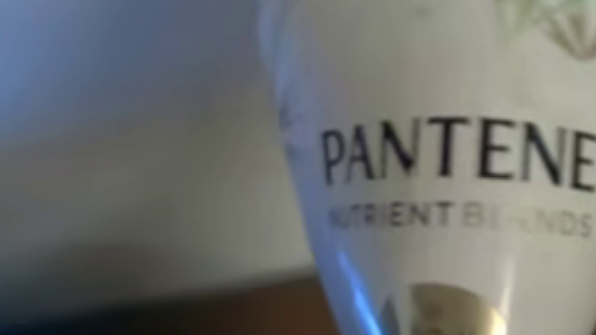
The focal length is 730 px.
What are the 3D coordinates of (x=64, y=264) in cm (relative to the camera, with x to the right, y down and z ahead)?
(-8.8, 3.9, 30.6)

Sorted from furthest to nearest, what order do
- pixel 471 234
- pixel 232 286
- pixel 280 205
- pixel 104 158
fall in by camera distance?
pixel 232 286 → pixel 280 205 → pixel 104 158 → pixel 471 234

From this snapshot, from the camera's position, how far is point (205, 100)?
0.240m

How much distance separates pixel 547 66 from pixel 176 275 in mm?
266

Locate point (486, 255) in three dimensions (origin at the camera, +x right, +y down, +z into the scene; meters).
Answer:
(0.018, 0.009, 0.069)

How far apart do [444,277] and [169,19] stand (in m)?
0.159

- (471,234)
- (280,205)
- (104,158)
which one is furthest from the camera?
(280,205)

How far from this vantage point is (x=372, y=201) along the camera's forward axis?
0.245 ft

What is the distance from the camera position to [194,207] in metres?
0.285

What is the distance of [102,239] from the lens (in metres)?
0.295

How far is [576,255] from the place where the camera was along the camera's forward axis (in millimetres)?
70

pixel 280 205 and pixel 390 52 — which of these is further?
pixel 280 205

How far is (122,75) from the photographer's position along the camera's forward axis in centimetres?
22.9

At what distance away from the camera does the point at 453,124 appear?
2.82 inches

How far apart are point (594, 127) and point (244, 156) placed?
19.8cm

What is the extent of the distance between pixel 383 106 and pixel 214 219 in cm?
22.1

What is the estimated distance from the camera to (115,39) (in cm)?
21.8

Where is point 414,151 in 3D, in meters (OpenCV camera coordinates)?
(0.012, -0.002, 0.073)

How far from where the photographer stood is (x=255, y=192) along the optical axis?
0.280m

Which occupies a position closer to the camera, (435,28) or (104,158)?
(435,28)

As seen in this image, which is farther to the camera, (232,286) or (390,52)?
(232,286)

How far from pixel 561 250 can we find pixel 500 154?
0.012 meters
